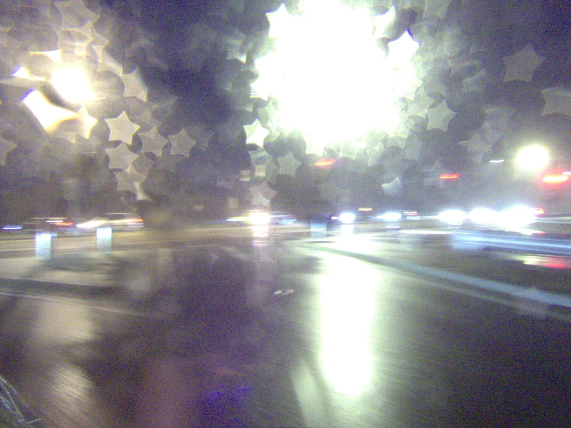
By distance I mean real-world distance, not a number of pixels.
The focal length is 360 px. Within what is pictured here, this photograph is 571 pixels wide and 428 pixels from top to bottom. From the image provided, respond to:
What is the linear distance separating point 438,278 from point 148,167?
4615 centimetres

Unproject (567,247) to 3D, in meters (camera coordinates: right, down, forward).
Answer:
(4.64, 0.53, 5.84)

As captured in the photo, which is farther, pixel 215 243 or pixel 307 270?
pixel 215 243

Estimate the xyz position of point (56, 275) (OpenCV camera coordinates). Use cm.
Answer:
(-533, 139, 833)

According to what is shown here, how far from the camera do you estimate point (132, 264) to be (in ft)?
32.2

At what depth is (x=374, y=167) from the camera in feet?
227

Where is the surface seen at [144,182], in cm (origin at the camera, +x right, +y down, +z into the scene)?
(-1940, -417, 4902)

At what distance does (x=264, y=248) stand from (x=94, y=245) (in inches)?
363

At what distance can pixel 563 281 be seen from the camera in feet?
18.6

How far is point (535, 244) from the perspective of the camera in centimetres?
639

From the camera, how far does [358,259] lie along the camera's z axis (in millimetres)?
10174

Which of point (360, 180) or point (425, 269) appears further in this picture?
point (360, 180)

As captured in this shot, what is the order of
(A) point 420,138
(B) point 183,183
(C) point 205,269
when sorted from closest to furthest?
1. (C) point 205,269
2. (A) point 420,138
3. (B) point 183,183

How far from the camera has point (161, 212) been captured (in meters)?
49.0

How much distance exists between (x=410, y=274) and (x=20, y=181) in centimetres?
4371

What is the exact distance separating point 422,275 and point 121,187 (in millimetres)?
54648

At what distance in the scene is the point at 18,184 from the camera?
38039 millimetres

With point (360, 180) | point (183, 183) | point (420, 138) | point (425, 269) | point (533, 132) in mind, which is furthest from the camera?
point (360, 180)

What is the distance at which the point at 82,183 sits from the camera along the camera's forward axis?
868 cm

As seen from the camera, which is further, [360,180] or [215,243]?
[360,180]

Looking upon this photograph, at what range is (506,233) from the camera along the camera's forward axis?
6.94 metres

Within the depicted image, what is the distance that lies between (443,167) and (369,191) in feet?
156

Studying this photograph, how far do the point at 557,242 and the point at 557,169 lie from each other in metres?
21.8
